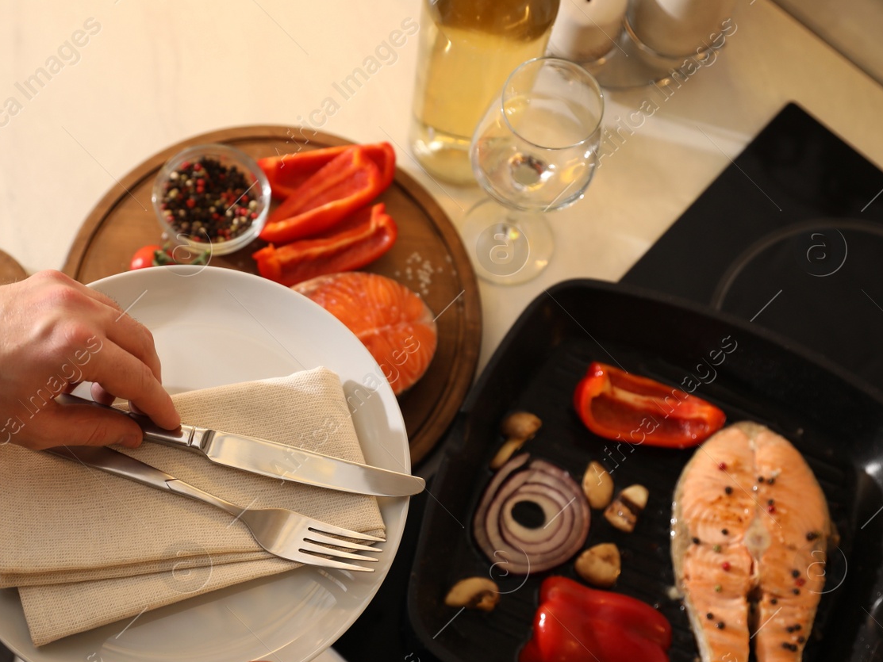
### How far away from the viewer does the white ceramic plate sit?
The white ceramic plate sits about 19.8 inches away.

### What distance separates the black grill pan from the camera?
Somewhere near 25.9 inches.

### Need depth of the beige folded napkin from the camera.
Roughly 19.5 inches.

### Along the viewing direction, how far away is the silver fork?
I'd say 19.7 inches.

### What's the depth to the silver knife?
It's about 20.1 inches away.

### What's the length of the vector from the black grill pan at (744, 391) to the beige folded napkin at (149, 527)?
Roughly 17.6 inches.

### How long would a straight line from the point at (386, 617) to the silver fork at (259, 520) be?
Around 6.7 inches, point to point.

